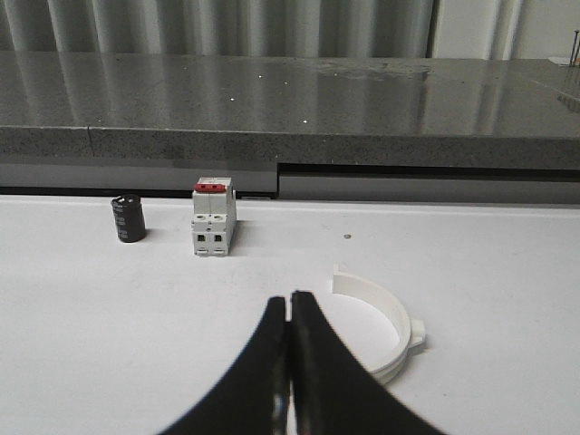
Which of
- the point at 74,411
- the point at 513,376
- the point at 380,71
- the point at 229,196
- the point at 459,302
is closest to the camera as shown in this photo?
the point at 74,411

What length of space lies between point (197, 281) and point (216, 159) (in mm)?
172

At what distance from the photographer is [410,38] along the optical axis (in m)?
1.04

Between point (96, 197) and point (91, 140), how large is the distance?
89 mm

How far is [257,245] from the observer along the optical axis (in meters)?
0.49

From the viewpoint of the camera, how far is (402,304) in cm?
40.6

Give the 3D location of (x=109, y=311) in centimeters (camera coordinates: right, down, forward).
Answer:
(-15.6, 9.1, 39.4)

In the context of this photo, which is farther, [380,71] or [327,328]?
[380,71]

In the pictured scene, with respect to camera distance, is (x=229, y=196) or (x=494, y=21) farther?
(x=494, y=21)

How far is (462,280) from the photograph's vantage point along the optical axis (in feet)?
1.44

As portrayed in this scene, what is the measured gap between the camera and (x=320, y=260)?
18.40 inches

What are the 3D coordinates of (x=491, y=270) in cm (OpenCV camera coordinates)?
(20.7, 6.4, 45.5)

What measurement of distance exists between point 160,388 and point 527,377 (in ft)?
0.88

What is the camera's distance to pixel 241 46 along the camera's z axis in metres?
1.08

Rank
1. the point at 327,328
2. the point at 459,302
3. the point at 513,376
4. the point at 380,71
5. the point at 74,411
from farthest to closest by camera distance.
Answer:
the point at 380,71 > the point at 459,302 > the point at 513,376 > the point at 74,411 > the point at 327,328

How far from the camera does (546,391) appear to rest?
1.053 ft

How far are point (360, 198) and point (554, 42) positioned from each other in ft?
2.57

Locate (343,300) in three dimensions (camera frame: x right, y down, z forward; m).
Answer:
(0.052, 0.086, 0.410)

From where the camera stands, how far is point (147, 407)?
0.31 m

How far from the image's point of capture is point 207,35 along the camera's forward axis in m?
1.05

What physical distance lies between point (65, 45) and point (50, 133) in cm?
65.7

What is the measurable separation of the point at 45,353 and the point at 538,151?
0.54 metres

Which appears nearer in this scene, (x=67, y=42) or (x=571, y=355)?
(x=571, y=355)
